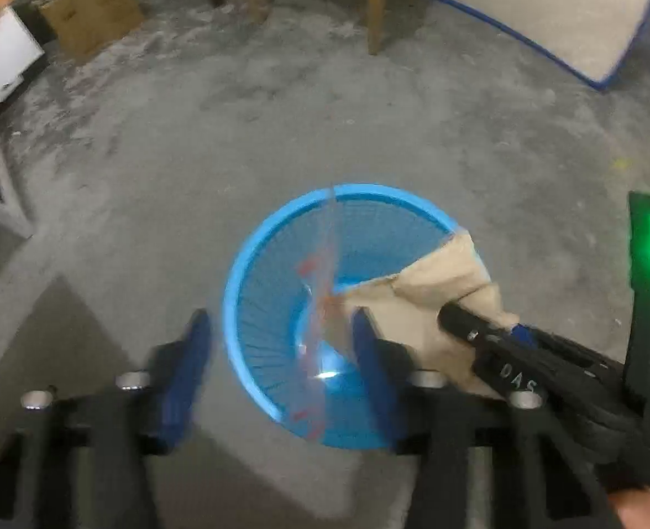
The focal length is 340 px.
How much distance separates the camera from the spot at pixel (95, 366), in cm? That's 49.1cm.
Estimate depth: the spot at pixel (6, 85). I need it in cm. Looks like 68.6cm.
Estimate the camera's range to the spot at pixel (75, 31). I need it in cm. The camera is 65.8cm from the spot at pixel (75, 31).
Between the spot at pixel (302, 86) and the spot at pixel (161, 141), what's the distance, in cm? Estimated: 33.3cm.
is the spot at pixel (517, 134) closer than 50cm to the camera No
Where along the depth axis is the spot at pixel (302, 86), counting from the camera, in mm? Maybe 675mm.
